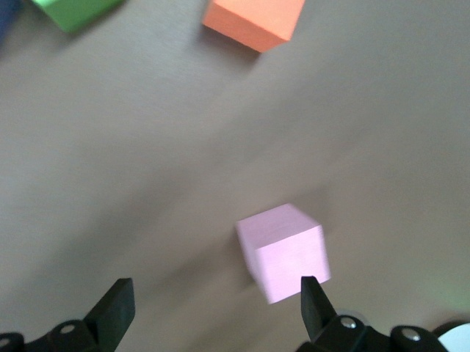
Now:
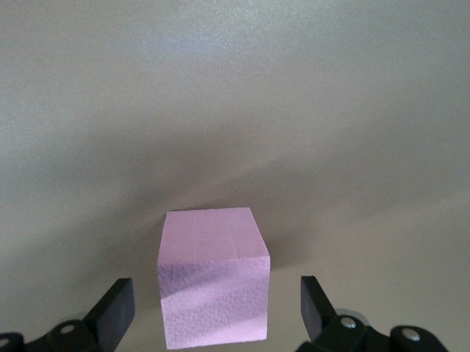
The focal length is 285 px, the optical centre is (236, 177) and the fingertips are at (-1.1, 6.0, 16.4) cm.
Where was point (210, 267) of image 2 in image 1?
[288, 242]
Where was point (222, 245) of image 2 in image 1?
[287, 228]
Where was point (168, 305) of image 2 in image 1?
[268, 274]
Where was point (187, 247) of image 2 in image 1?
[267, 235]
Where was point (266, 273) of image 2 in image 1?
[322, 236]
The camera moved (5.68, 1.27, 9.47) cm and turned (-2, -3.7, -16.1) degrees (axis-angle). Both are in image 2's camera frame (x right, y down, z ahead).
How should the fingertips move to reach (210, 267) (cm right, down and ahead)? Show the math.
Match in image 1: (288, 242)
Lens distortion: small
With the camera's turn undone = (288, 242) rotated by (2, 3.7, 16.1) degrees = (288, 247)
Parallax in x = 288 - 210 = 78 px
Pixels from centre = 288 - 236 = 52 px
Depth = (focal length × move right - pixels from centre × move ahead) / parallax = (285 × 5.68 - 52 × 9.47) / 78 = (1618.8 - 492.44) / 78 = 1126.36 / 78 = 14.4 cm
Right of the camera = (x - centre x) × depth / focal length = (210 - 236) × 14.4 / 285 = -1.3 cm
Down from the camera = (y - centre y) × depth / focal length = (267 - 177) × 14.4 / 285 = 4.5 cm
From the fingertips = (right, down, depth) - fingertips = (-1.3, 4.5, 14.4) - (-1.1, 6.0, 16.4) = (-0.2, -1.5, -2.0) cm
Is that point where the fingertips would close? maybe
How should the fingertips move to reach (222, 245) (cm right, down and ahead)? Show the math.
Match in image 1: (287, 228)
Lens distortion: small
With the camera's turn undone = (287, 228) rotated by (2, 3.7, 16.1) degrees = (291, 233)
Parallax in x = 291 - 222 = 69 px
Pixels from centre = 291 - 236 = 55 px
Depth = (focal length × move right - pixels from centre × move ahead) / parallax = (285 × 5.68 - 55 × 9.47) / 69 = (1618.8 - 520.85) / 69 = 1097.95 / 69 = 15.9 cm
Right of the camera = (x - centre x) × depth / focal length = (222 - 236) × 15.9 / 285 = -0.8 cm
Down from the camera = (y - centre y) × depth / focal length = (245 - 177) × 15.9 / 285 = 3.8 cm
From the fingertips = (right, down, depth) - fingertips = (-0.8, 3.8, 15.9) - (-1.1, 6.0, 16.4) = (0.3, -2.2, -0.5) cm
Is that point where the fingertips would close? no
